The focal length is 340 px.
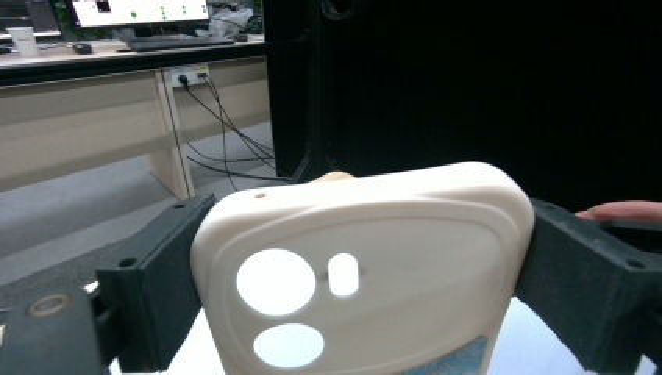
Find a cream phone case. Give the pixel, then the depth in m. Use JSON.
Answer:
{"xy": [367, 258], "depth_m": 0.079}

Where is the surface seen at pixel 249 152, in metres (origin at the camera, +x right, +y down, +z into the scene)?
(-0.531, -0.234, 2.213)

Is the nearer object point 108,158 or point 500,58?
point 500,58

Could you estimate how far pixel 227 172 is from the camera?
198.8cm

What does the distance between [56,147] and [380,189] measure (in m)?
1.61

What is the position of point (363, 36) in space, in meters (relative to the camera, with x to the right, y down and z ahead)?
(0.116, -0.535, 1.194)

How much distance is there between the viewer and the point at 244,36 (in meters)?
1.68

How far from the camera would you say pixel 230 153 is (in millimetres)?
2175

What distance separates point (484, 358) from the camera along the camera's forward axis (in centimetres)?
9.6

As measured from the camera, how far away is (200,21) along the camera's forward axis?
5.733ft

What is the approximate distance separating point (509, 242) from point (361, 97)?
1.28 meters

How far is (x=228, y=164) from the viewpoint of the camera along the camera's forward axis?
2.06 metres

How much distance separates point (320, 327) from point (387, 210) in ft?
0.12

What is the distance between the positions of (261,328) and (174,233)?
0.03 m

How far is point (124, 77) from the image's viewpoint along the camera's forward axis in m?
1.33

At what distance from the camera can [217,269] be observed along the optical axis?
0.08 m

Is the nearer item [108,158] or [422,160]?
[422,160]

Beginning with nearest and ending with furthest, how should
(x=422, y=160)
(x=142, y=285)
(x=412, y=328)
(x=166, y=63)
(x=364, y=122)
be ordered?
1. (x=142, y=285)
2. (x=412, y=328)
3. (x=166, y=63)
4. (x=422, y=160)
5. (x=364, y=122)
